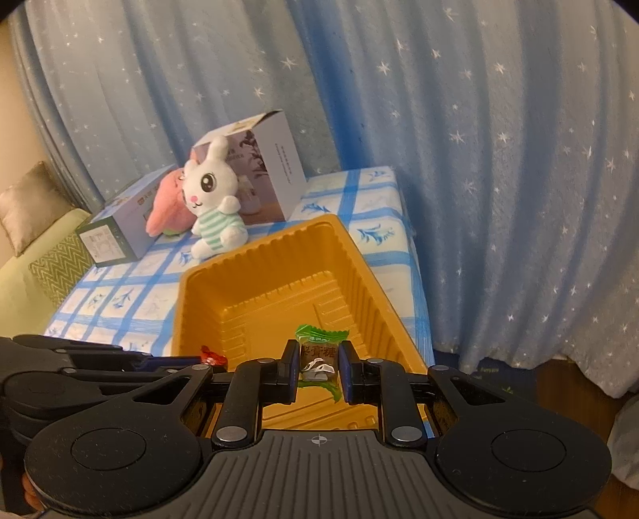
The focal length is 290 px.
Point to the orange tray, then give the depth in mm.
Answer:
[256,280], 383 mm

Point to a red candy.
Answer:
[212,355]

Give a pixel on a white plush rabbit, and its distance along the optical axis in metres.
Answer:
[214, 200], 0.442 metres

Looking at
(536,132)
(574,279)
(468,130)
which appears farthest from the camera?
(574,279)

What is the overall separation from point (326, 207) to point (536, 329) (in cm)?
73.6

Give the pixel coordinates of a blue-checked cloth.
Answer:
(120,304)

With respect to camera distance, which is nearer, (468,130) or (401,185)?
(468,130)

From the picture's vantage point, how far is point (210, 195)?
1.431 ft

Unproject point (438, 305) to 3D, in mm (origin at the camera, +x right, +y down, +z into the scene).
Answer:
(354, 85, 833)

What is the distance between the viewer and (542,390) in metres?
0.786

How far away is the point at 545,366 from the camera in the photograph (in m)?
0.837

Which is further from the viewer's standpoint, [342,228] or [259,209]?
[259,209]

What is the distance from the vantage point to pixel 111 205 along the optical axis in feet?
1.989

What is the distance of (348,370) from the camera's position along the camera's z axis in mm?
105

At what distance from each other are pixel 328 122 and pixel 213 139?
0.898ft

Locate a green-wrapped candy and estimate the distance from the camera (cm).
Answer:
(320, 351), 13.7 cm

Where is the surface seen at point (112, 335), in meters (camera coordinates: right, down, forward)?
(-0.360, 0.104, 0.426)

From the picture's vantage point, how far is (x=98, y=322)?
467 millimetres

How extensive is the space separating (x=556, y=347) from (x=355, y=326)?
0.924 metres

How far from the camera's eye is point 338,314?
335mm

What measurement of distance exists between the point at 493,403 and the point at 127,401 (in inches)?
3.87

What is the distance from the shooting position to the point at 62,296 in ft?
3.316

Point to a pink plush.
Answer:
[170, 204]
